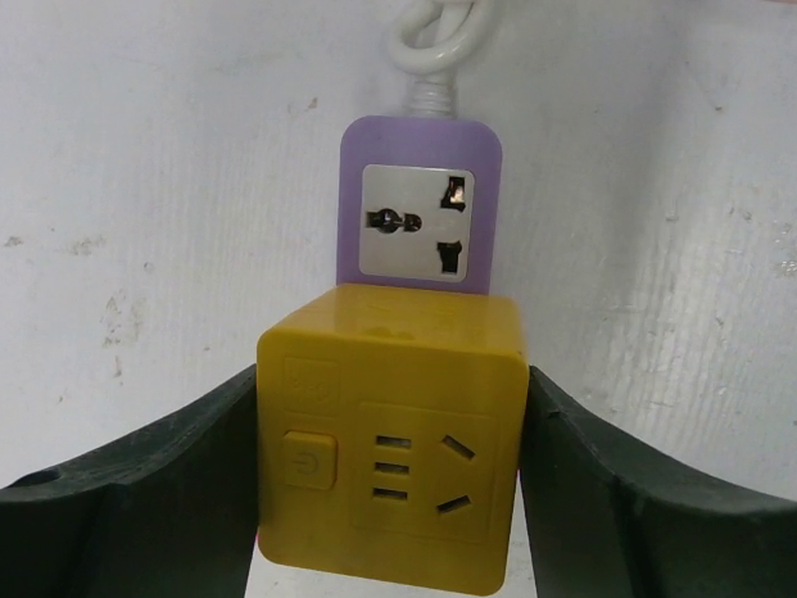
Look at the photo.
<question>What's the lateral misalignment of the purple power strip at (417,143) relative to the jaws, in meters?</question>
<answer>0.005 m to the right</answer>
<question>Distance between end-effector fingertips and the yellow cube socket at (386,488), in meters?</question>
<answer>about 0.035 m</answer>
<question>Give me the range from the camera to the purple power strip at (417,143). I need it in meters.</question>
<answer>about 0.163 m</answer>
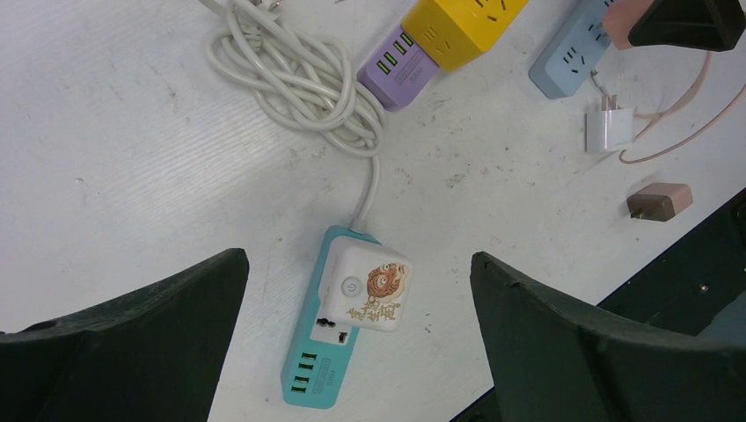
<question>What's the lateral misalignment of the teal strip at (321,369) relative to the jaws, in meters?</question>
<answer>0.038 m to the left</answer>
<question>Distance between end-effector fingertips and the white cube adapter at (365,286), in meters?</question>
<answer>about 0.123 m</answer>
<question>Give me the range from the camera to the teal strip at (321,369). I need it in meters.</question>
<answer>about 0.333 m</answer>
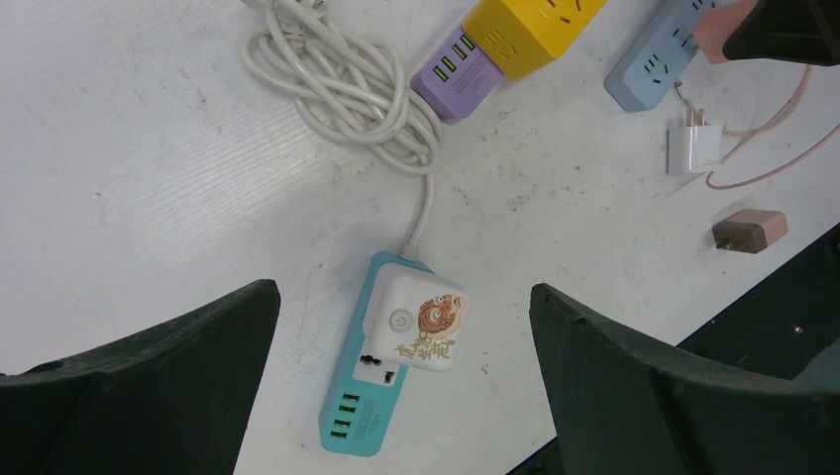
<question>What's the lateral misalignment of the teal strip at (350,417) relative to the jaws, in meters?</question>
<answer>0.047 m to the left</answer>
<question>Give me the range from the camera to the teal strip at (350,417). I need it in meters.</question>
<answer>about 0.330 m</answer>
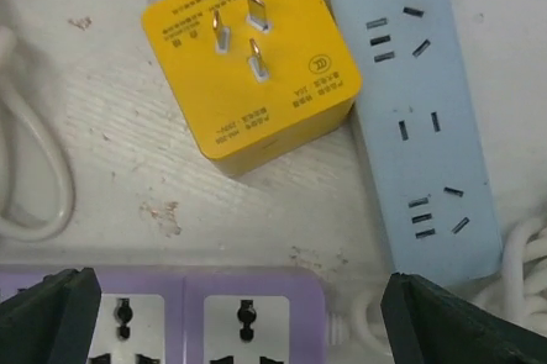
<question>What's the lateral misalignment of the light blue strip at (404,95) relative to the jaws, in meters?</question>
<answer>0.062 m to the right</answer>
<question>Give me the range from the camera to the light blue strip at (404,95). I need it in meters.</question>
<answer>about 0.204 m</answer>
